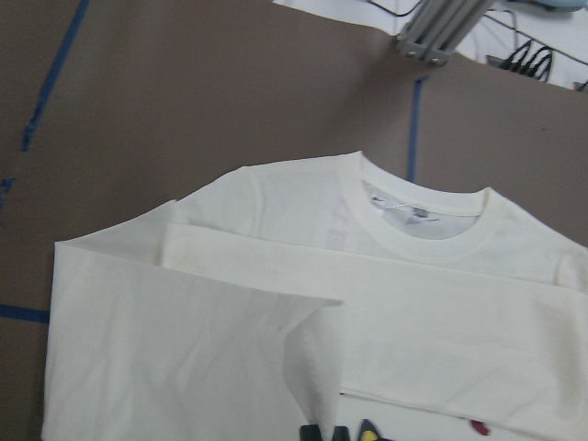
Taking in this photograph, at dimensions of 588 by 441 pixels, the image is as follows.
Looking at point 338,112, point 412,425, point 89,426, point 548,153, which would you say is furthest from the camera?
point 548,153

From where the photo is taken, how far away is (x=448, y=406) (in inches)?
16.27

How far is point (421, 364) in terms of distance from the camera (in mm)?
421

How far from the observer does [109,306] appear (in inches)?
14.71

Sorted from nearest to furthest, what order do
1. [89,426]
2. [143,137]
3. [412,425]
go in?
[89,426]
[412,425]
[143,137]

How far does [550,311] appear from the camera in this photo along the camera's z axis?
47.7 cm

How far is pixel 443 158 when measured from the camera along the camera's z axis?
1.675ft

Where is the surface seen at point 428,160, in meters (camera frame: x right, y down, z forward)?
(0.158, -0.074, 0.505)

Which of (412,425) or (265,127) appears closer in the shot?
(412,425)

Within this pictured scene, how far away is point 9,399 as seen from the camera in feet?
1.105

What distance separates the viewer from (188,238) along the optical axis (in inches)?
16.16

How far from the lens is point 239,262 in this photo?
415 mm

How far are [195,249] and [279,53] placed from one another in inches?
10.08

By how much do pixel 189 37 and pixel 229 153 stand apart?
15.0 cm

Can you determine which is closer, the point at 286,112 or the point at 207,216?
the point at 207,216

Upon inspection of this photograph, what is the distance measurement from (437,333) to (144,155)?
1.134 feet

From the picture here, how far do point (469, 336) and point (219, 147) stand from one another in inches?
12.83

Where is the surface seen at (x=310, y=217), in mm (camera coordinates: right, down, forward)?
(17, -6, 447)

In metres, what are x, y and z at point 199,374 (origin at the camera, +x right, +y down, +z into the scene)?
(-0.079, 0.126, 0.356)

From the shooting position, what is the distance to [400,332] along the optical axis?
16.80 inches

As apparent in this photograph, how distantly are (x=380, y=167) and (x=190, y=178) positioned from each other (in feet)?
0.692

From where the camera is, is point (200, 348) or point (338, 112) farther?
point (338, 112)

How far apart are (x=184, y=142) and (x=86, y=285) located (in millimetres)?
167
